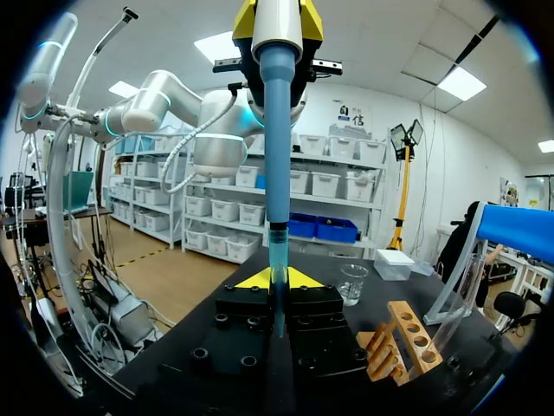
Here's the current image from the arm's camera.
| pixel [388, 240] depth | 7 feet |
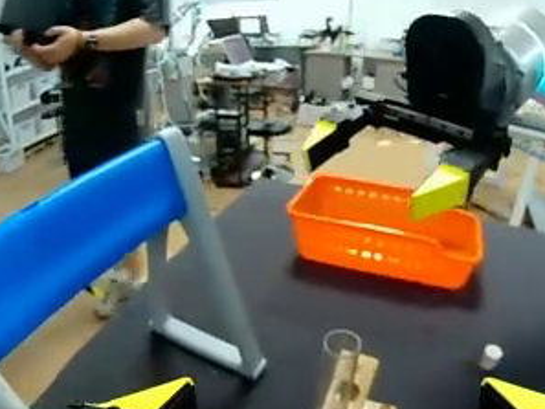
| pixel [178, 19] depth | 10 feet |
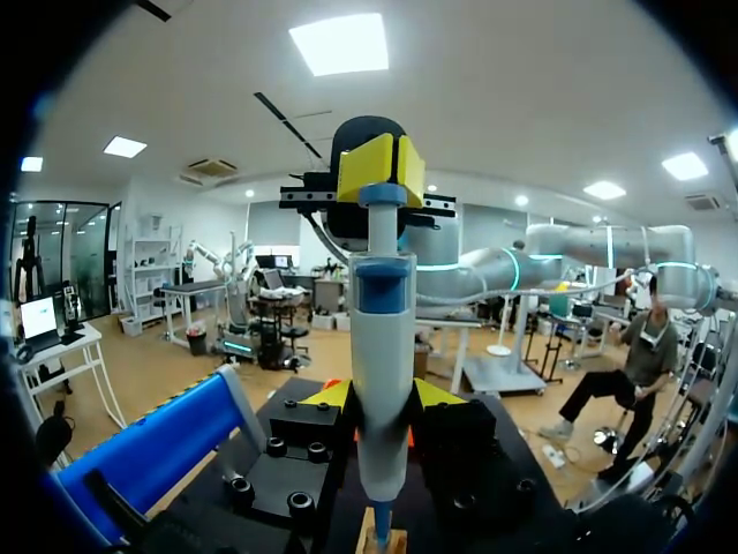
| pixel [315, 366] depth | 8 feet |
